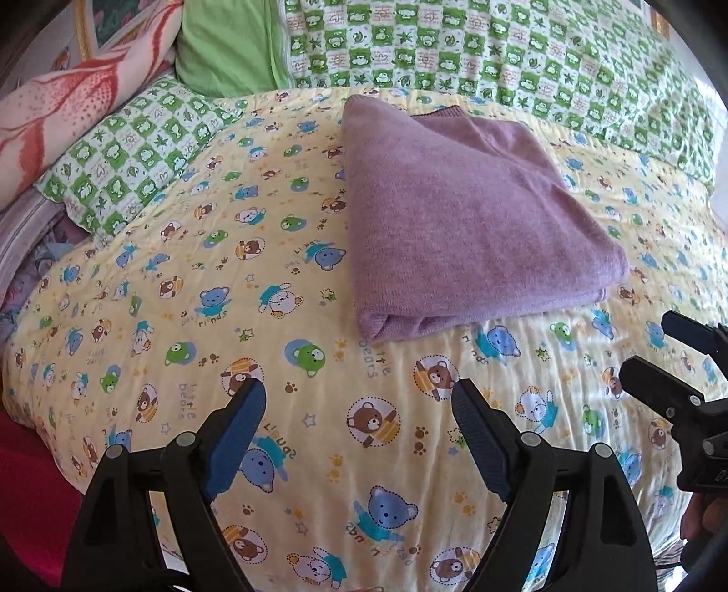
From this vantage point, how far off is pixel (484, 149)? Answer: 23.8 centimetres
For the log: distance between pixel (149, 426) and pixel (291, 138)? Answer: 39.1 centimetres
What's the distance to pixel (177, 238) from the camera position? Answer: 26.6 centimetres
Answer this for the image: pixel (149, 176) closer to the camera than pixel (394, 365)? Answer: no
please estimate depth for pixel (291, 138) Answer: 35.2 centimetres
